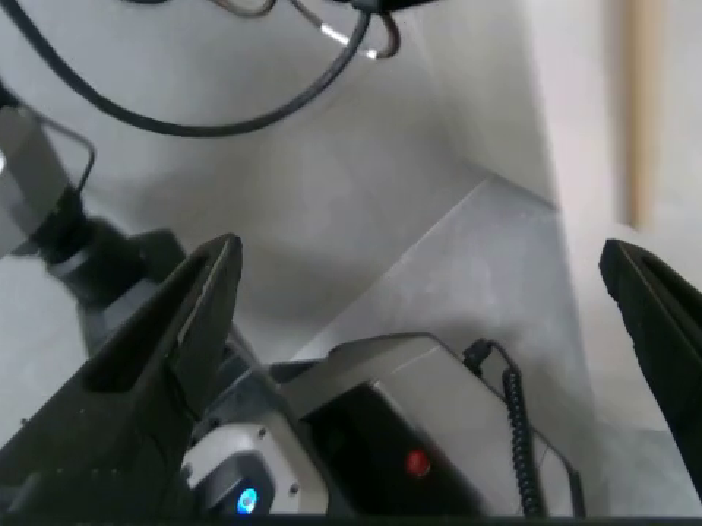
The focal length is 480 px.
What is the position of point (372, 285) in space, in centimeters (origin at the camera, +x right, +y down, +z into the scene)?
(5.1, 5.2, 110.3)

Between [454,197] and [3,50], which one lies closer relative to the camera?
[3,50]

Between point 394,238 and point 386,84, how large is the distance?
1.098 feet

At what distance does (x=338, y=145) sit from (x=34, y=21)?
45.8 centimetres

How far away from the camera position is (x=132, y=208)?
2.642ft

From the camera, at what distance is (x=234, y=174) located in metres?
0.836

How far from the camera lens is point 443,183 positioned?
1.019m

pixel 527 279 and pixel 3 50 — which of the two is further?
pixel 527 279

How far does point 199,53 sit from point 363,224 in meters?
0.444

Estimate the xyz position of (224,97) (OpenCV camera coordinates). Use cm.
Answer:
(-19.7, -26.1, 76.7)

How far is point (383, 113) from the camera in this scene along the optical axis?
0.885m

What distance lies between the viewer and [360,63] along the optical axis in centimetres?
81.5

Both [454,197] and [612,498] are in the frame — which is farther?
[454,197]

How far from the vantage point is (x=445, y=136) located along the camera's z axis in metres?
0.960

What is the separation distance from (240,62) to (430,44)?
333mm

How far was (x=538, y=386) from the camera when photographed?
0.777 metres

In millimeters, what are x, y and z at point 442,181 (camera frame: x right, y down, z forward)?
(198, -175, 1015)

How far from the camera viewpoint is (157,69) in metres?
0.710

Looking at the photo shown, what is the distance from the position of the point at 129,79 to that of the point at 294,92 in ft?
0.799

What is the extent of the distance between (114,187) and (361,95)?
1.428 ft

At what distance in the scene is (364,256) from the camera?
3.472 ft
